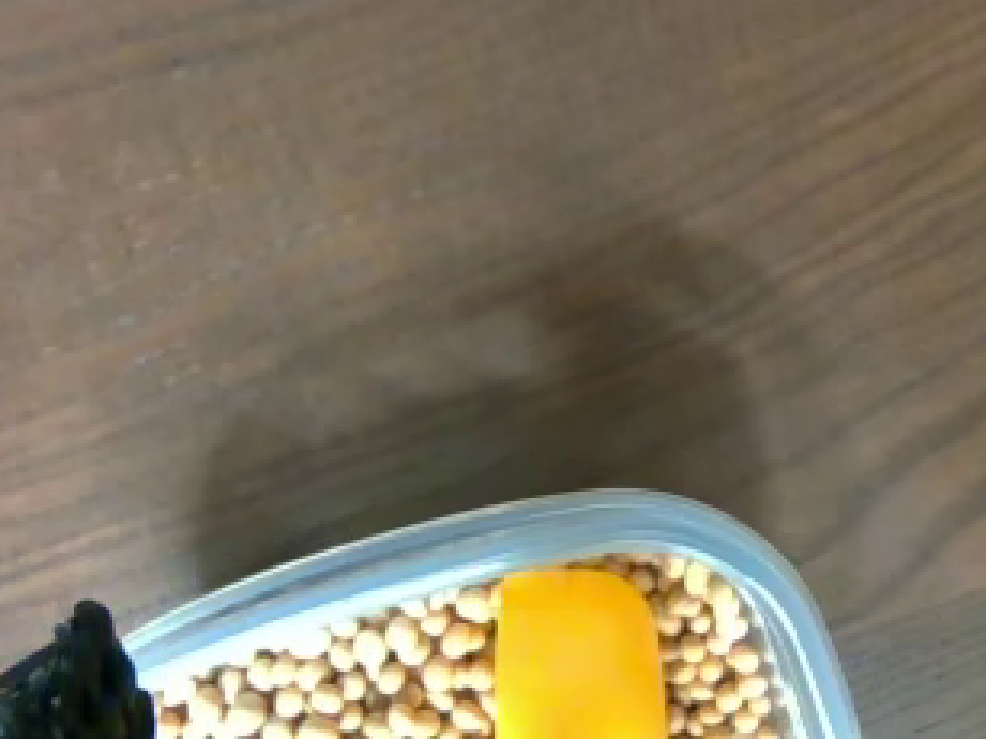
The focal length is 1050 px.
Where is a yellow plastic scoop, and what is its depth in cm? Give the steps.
Pixel: (579, 644)
Edge pixels: (496, 727), (666, 727)
Size in pixels = 666 - 496 = 170 px
Actual size: about 3.2 cm
Distance from the camera = focal length * actual size / size in pixels = 1050 * 3.2 / 170 = 19.8 cm
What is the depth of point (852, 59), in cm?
28.0
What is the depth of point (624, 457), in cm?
27.6
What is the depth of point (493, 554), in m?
0.20
